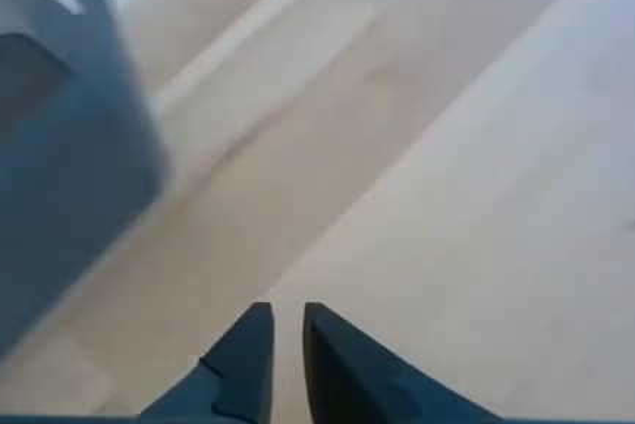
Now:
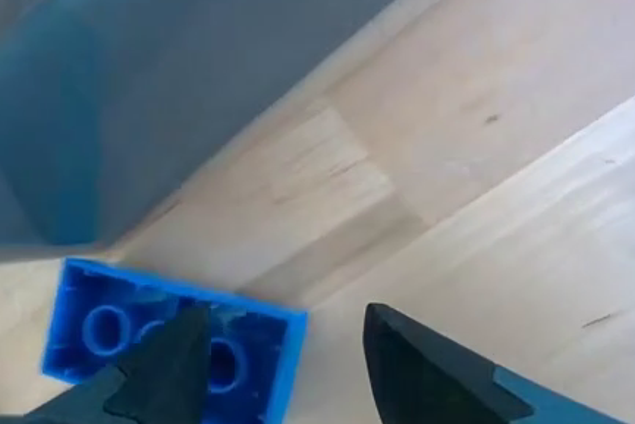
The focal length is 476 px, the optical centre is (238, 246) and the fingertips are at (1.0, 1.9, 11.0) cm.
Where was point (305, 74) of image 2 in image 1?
[38, 315]
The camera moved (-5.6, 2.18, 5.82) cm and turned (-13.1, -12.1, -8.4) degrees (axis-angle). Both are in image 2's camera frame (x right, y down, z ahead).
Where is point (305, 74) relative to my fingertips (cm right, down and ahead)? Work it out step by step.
In image 1: (38, 315)
Lens distortion: small
Without the rotation = (38, 315) rotated by (13.1, 12.1, 8.4) degrees = (149, 184)
Shift in x = 149 - 305 = -156 px
Pixels from centre = 149 - 238 = -89 px
Depth = (focal length · move right - pixels from centre · move ahead) / shift = (476 · (-5.6) - (-89) · 5.82) / (-156) = (-2665.6 - (-517.98)) / (-156) = -2147.62 / (-156) = 13.8 cm
Right of the camera = (x - centre x) · depth / focal length = (305 - 238) · 13.8 / 476 = 1.9 cm
Down from the camera = (y - centre y) · depth / focal length = (74 - 246) · 13.8 / 476 = -5.0 cm
From the fingertips = (right, down, depth) - fingertips = (1.9, -5.0, 13.8) - (1.0, 1.9, 11.0) = (0.9, -6.9, 2.8) cm
Is that point where the fingertips would close? no
